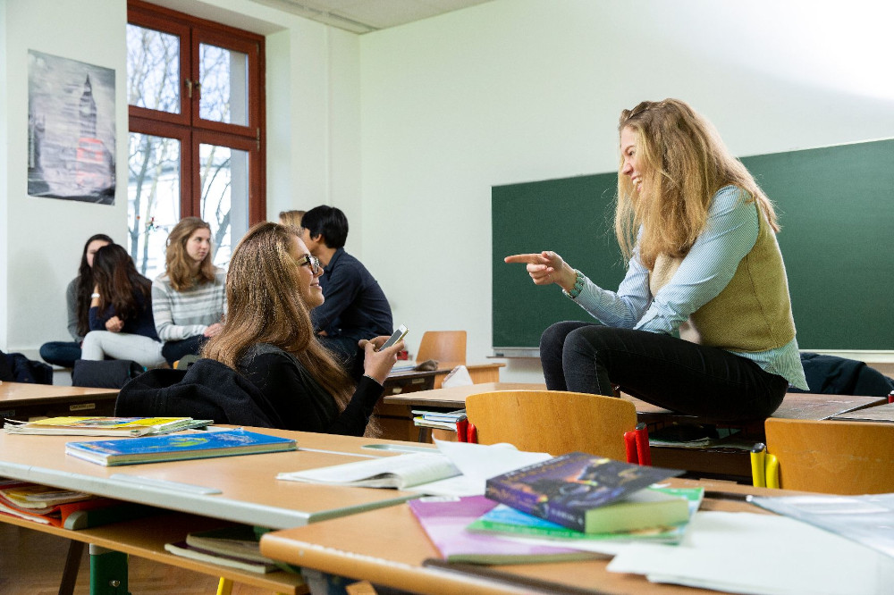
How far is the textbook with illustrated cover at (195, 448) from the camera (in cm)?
133.5
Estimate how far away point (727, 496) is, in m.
0.93
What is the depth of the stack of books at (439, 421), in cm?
245.5
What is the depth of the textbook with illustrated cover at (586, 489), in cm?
76.2
